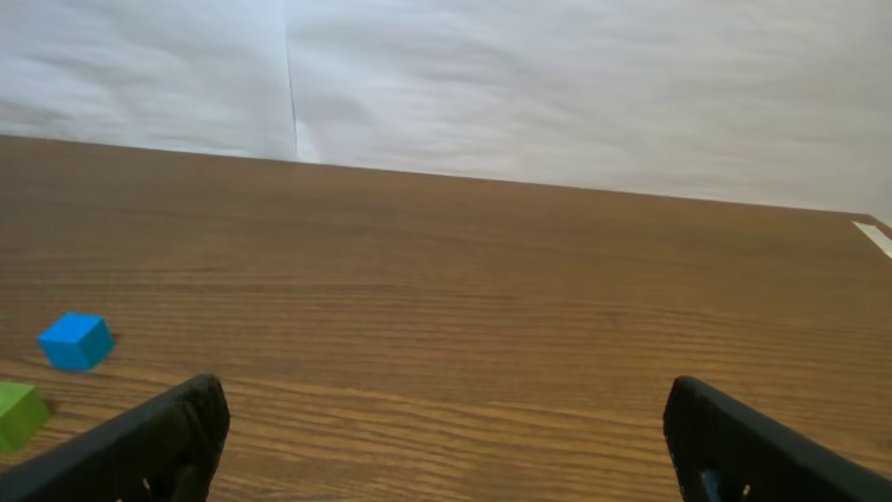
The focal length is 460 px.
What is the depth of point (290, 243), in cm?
45.9
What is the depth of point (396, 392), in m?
0.313
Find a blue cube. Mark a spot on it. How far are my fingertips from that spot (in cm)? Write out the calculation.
Where the fingertips would meet: pixel (445, 396), depth: about 9.9 cm
Blue cube: pixel (74, 342), depth: about 29.5 cm
Ahead = object depth - fingertip depth = 29.5 - 9.9 = 19.6 cm
Right of the fingertips: about -24.2 cm
Down from the fingertips: about 2.6 cm
Distance = sqrt(ahead^2 + right^2 + down^2) = sqrt(19.6^2 + (-24.2)^2 + 2.6^2) = 31.2 cm
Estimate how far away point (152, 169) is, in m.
0.582
